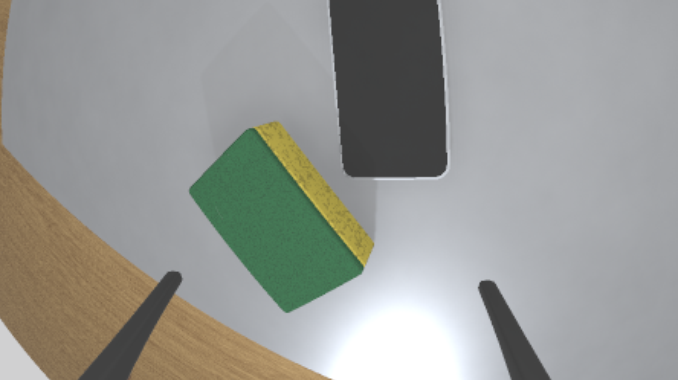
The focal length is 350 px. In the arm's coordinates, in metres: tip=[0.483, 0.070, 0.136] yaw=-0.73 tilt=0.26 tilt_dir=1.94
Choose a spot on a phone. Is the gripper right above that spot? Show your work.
Phone: at (388, 64)
Going straight down, the gripper lands at: (385, 181)
Gap right in the image: about 0.001 m
Gap up in the image: about 0.078 m
Image right, in the arm's axes = (cos(yaw), sin(yaw)) = (cos(-0.73), sin(-0.73)) = (0.745, -0.667)
Image up, in the arm's axes = (-sin(yaw), cos(yaw)) = (0.667, 0.745)
Move = gap right * image right + gap up * image up = 0.001 * (0.745, -0.667) + 0.078 * (0.667, 0.745) = (0.053, 0.057) m
New position = tip + move = (0.483, 0.070) + (0.053, 0.057) = (0.536, 0.127) m
Distance to move = sqrt(0.053^2 + 0.057^2) = 0.078 m
Lined up (within 0.02 m)? 0.078 >= 0.02, so no
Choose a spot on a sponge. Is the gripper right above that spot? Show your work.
Sponge: at (281, 217)
Going straight down, the gripper lands at: (385, 181)
Gap right in the image: about -0.059 m
Gap up in the image: about -0.017 m
Image right, in the arm's axes = (cos(yaw), sin(yaw)) = (cos(-0.73), sin(-0.73)) = (0.745, -0.667)
Image up, in the arm's axes = (-sin(yaw), cos(yaw)) = (0.667, 0.745)
Move = gap right * image right + gap up * image up = -0.059 * (0.745, -0.667) + (-0.017) * (0.667, 0.745) = (-0.055, 0.027) m
New position = tip + move = (0.483, 0.070) + (-0.055, 0.027) = (0.428, 0.097) m
Distance to move = sqrt((-0.055)^2 + 0.027^2) = 0.061 m
Lined up (within 0.02 m)? 0.061 >= 0.02, so no
